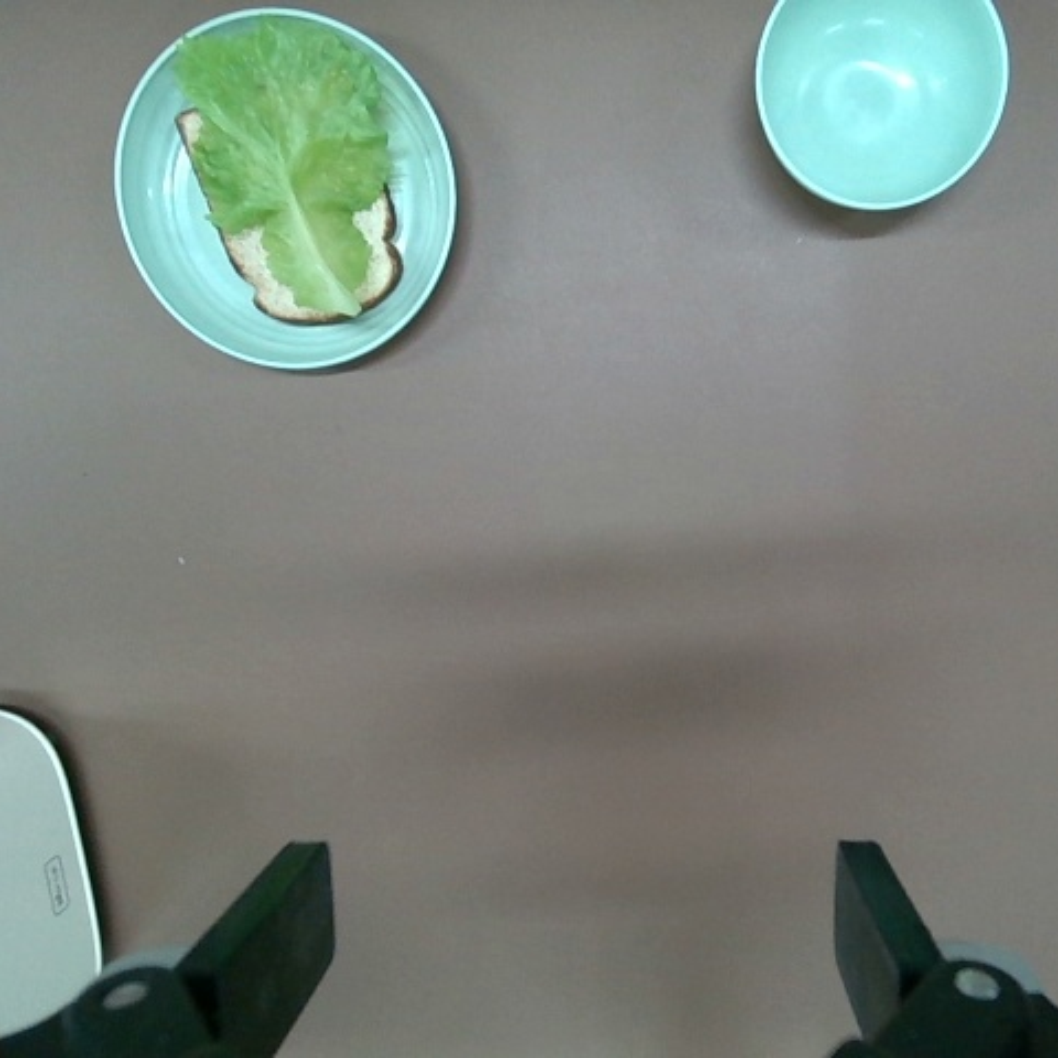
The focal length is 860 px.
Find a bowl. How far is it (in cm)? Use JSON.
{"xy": [880, 93], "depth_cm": 49.8}
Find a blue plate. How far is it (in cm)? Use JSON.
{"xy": [175, 243], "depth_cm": 51.5}
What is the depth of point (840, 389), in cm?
53.6
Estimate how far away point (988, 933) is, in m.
0.60
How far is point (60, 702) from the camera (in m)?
0.58
